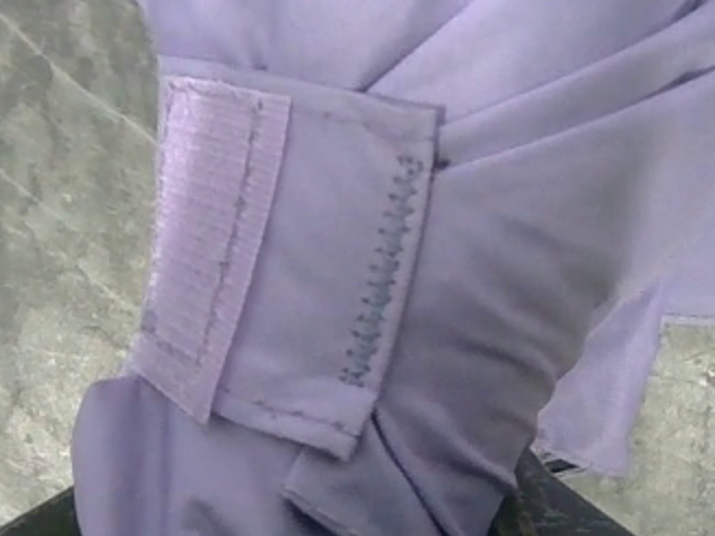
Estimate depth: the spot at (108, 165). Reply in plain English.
The depth of the spot at (108, 165) is 149 mm.

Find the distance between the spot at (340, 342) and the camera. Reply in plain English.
From where the picture was taken, the spot at (340, 342) is about 77 mm away.

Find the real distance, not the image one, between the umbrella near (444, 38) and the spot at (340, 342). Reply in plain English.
Going straight from the umbrella near (444, 38) to the spot at (340, 342) covers 25 mm.

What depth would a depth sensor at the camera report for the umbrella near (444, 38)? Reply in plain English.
The umbrella near (444, 38) sits 72 mm from the camera.

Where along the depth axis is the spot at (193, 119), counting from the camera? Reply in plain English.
In this image, the depth of the spot at (193, 119) is roughly 78 mm.

